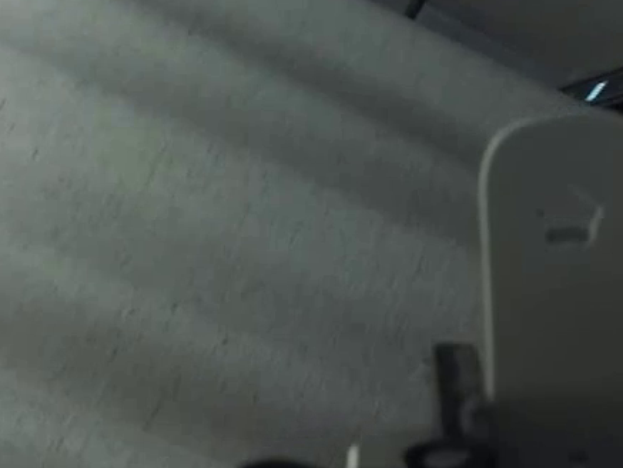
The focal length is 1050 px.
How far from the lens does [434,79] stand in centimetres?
204.8

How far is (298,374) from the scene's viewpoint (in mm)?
1488

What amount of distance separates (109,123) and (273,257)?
37.2cm

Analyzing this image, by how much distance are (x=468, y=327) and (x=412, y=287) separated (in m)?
0.108

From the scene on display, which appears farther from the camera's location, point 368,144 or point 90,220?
point 368,144

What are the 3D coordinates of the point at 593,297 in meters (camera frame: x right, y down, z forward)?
(0.039, 0.009, 0.141)

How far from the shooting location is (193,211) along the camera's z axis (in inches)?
64.19

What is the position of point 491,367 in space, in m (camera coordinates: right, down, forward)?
(0.025, 0.019, 0.143)

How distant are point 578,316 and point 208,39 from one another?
189.9 centimetres

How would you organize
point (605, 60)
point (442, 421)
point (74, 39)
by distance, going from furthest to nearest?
point (605, 60)
point (74, 39)
point (442, 421)

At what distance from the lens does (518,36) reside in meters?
3.674

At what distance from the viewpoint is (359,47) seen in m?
2.060

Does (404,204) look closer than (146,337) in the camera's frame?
No

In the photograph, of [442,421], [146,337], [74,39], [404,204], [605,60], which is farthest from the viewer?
[605,60]

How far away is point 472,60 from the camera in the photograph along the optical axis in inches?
83.31

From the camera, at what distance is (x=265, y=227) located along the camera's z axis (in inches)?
64.72

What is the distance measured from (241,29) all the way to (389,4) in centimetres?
180.1

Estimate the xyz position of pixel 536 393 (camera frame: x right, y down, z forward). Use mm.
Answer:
(31, 22, 142)

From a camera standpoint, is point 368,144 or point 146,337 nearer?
point 146,337

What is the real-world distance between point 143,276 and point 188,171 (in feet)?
0.698

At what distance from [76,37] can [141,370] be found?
0.732 metres

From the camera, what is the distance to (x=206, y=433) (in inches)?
55.17

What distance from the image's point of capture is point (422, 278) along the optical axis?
1.660m
